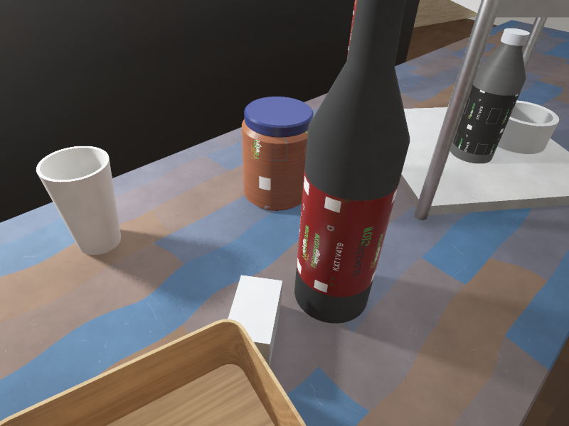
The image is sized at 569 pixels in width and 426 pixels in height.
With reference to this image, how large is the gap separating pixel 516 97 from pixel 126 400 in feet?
1.885

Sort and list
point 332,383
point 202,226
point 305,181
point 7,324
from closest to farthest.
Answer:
point 305,181 → point 332,383 → point 7,324 → point 202,226

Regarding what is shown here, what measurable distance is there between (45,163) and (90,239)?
0.089 meters

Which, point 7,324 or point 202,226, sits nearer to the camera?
point 7,324

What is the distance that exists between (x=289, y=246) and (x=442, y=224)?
0.202 metres

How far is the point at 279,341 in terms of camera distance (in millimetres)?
375

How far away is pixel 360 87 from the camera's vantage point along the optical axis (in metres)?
0.263

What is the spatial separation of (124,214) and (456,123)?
0.403m

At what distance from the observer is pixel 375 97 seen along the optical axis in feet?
0.866

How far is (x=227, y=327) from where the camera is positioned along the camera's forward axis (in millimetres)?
318

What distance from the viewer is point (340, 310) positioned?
1.246ft

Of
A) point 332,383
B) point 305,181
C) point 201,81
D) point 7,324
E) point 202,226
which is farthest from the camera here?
point 201,81

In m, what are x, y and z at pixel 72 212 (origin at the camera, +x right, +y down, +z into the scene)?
(-0.211, 0.000, 0.404)

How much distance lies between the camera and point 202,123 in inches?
43.15

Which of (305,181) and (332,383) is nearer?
(305,181)

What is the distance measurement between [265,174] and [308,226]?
0.531ft

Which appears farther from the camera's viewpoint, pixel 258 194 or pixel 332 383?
pixel 258 194

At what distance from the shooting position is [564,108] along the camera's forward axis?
81.3cm

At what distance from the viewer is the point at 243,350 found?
324 mm

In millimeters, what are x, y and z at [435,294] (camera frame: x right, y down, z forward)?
(159, 86, 426)

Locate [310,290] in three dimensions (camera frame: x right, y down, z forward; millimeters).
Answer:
(24, 72, 377)

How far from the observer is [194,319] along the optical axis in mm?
390

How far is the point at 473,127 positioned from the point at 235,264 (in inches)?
15.41
